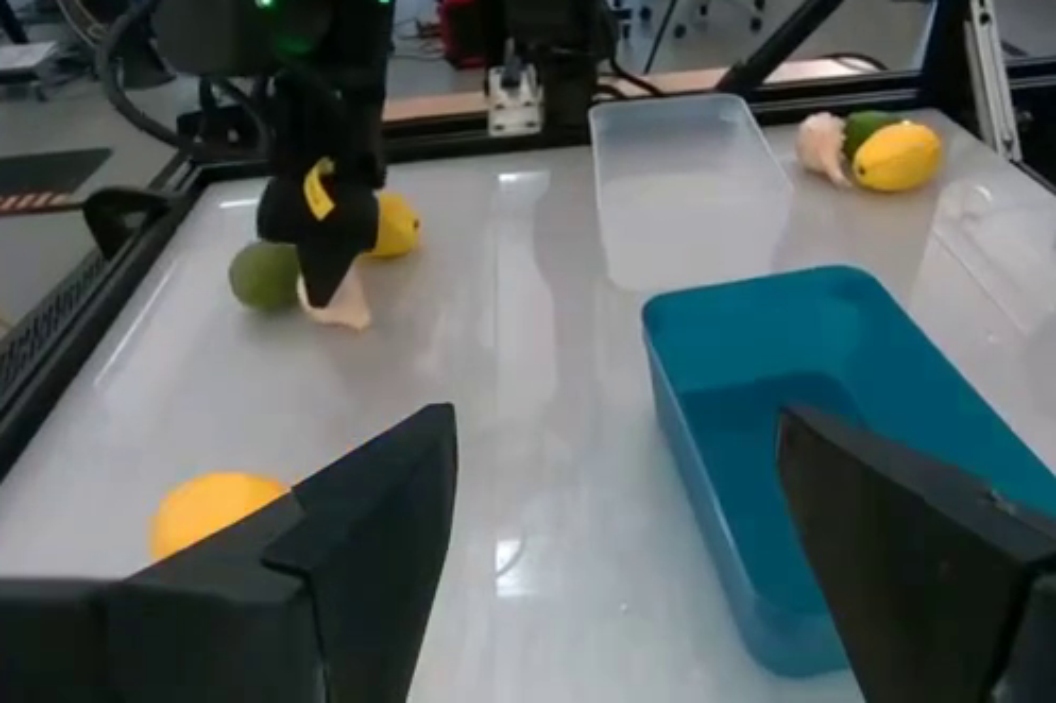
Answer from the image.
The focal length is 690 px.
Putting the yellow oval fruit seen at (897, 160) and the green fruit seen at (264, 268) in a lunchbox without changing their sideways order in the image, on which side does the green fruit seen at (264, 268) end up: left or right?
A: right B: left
B: left
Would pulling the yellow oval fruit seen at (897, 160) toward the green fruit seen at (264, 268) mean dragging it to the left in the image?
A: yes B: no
A: yes
